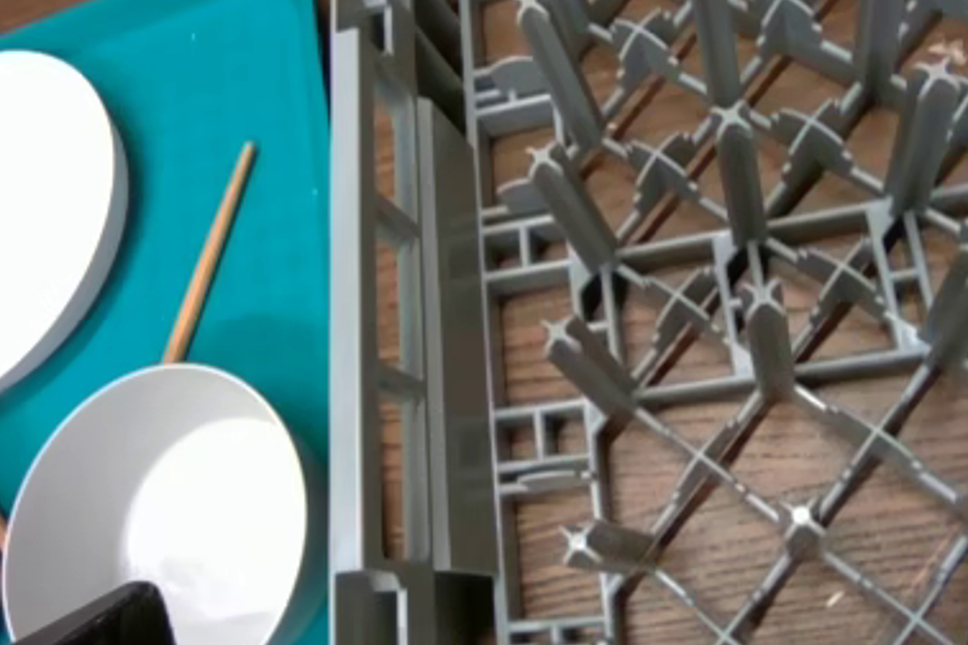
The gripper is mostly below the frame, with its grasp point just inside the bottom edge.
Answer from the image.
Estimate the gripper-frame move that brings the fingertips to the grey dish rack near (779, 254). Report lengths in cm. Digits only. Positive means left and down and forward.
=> (-7.3, 2.7, 20.3)
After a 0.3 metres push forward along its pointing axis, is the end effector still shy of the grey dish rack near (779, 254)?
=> no
